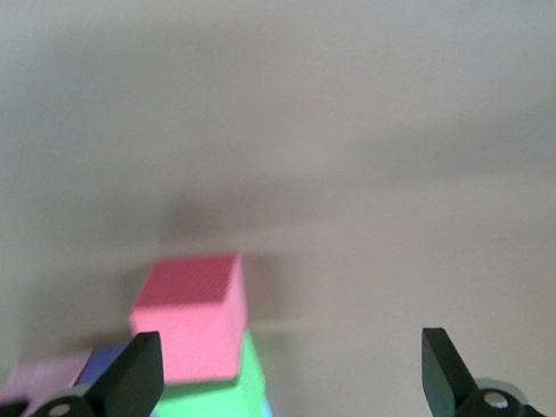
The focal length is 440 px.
With the gripper at the image centre, which of its sides is less likely to bump the red block at pixel [190, 300], left or right? Format: JSON
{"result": "right"}
To place a caption next to the red block at pixel [190, 300] outside the gap between the red block at pixel [190, 300] and the gripper, should it sit to the right or left of the red block at pixel [190, 300]? Format: JSON
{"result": "left"}
If the photo is rotated 90 degrees clockwise, which ends up farther right: the red block at pixel [190, 300] or the green block at pixel [206, 415]? Format: JSON
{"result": "the red block"}
In top-left-origin pixel coordinates, is the y of the red block at pixel [190, 300] minus the y of the green block at pixel [206, 415] negative or positive? Format: JSON
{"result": "negative"}
